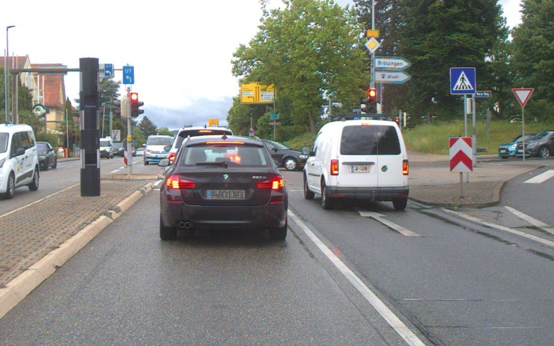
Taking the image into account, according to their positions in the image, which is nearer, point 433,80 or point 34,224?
point 34,224

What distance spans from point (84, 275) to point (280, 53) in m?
55.7

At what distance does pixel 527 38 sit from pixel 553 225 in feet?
165

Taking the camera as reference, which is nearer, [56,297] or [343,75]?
[56,297]

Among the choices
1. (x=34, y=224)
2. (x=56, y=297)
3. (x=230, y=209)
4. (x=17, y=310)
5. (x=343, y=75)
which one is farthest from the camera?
(x=343, y=75)

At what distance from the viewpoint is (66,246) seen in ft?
31.8

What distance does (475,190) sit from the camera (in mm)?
19864

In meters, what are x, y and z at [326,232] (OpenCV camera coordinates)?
(0.78, 0.90, 12.29)

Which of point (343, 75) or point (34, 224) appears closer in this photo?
point (34, 224)

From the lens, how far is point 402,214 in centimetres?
1529

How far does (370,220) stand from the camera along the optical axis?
13.9 metres

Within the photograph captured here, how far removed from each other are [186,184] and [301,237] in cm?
213

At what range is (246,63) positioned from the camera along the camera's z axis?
62.5 meters

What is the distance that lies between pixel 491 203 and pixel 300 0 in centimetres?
4436

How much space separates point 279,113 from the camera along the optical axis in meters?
70.8

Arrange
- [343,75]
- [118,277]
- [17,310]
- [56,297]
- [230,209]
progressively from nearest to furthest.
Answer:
[17,310]
[56,297]
[118,277]
[230,209]
[343,75]

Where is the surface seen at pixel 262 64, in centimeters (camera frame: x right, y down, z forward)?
(-113, -820, 6061)

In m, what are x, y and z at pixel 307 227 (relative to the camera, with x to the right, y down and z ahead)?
(0.51, 0.87, 12.98)

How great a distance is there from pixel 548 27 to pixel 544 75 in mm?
8954

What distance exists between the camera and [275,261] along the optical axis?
9.53m

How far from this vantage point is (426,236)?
12136 millimetres

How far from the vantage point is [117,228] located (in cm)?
1246

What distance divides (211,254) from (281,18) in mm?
52441
